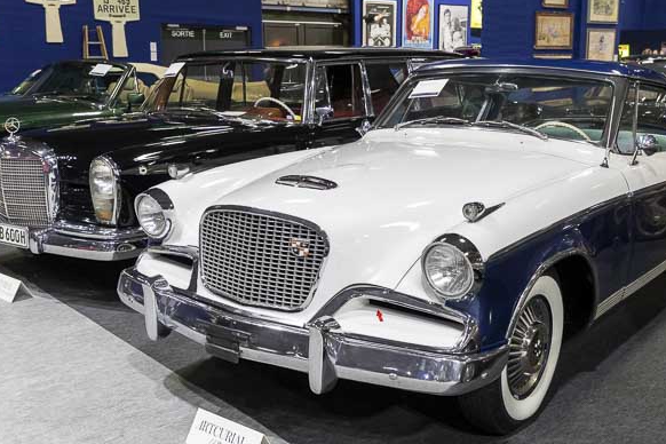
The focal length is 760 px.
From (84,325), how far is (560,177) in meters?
2.81

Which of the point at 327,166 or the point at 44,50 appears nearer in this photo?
the point at 327,166

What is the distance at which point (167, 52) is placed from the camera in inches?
582

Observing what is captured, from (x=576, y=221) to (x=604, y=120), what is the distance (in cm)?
85

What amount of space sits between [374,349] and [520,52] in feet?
27.4

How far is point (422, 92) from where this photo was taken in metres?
4.29

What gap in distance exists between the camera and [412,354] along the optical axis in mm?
2561

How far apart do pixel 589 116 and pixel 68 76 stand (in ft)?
20.5

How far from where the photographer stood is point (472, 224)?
268cm

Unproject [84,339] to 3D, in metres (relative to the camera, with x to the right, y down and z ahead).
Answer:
(-1.37, 0.65, 4.22)

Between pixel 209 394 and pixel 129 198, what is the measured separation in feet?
4.92

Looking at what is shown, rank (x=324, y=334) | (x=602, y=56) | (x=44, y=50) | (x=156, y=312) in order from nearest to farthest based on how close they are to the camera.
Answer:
(x=324, y=334), (x=156, y=312), (x=602, y=56), (x=44, y=50)

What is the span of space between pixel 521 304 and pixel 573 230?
1.68ft

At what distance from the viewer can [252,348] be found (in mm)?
2872

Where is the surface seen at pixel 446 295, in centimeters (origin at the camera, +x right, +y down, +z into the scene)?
(39, 25, 256)

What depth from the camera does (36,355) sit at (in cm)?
400

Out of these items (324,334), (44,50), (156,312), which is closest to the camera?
(324,334)

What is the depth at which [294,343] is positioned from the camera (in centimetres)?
277

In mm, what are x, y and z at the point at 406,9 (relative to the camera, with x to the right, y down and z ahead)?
(1781, -5103, 18424)

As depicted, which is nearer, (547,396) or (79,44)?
(547,396)

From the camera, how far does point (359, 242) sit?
281 centimetres

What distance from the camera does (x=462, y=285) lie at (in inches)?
100

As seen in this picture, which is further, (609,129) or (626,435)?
(609,129)
